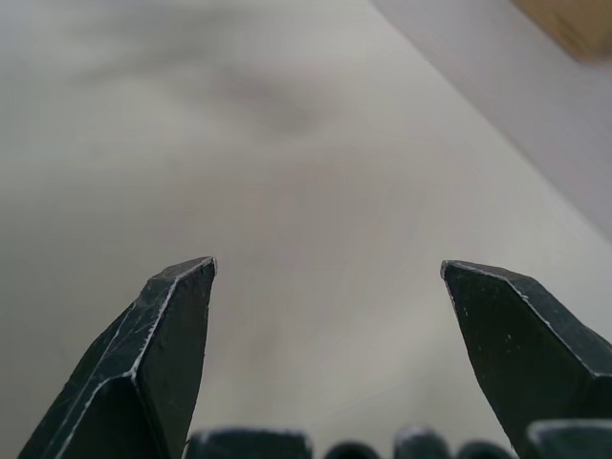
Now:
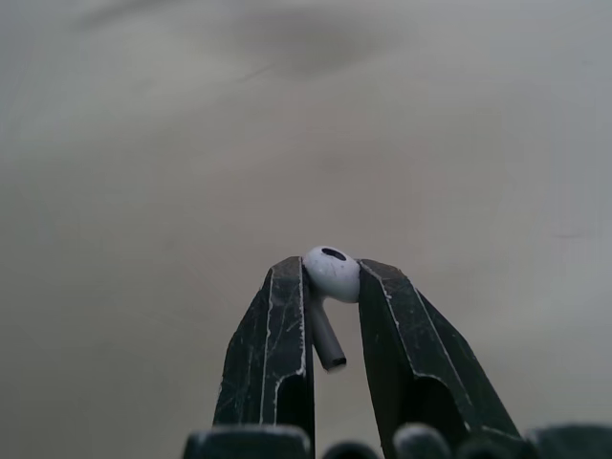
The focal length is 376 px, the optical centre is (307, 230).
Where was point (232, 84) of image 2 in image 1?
[159, 171]
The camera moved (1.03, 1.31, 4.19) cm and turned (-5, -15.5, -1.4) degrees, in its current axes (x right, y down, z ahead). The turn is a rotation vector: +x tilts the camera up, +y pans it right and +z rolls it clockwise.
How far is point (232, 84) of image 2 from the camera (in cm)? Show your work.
Same point in image 1: (159, 171)
Lens distortion: small
Without the rotation = (159, 171) rotated by (5, 15.5, 1.4) degrees = (268, 139)
Shift in y = 139 − 84 = 55 px
Pixels from centre = 139 − 230 = -91 px
Depth = (focal length × move down − pixels from centre × move ahead) / shift = (376 × 1.31 − (-91) × 4.19) / 55 = (492.56 − (-381.29)) / 55 = 873.85 / 55 = 15.9 cm
